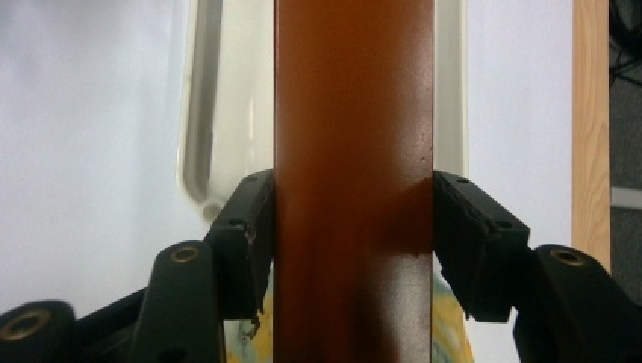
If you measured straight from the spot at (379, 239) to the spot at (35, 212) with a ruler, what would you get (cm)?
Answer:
24.1 centimetres.
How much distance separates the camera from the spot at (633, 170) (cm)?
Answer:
115.5 centimetres.
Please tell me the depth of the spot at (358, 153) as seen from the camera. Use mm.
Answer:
83 millimetres.
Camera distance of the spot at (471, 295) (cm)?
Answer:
7.2 centimetres.
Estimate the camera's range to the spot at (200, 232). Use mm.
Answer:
238 millimetres.
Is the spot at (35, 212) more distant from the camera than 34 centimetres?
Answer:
No.
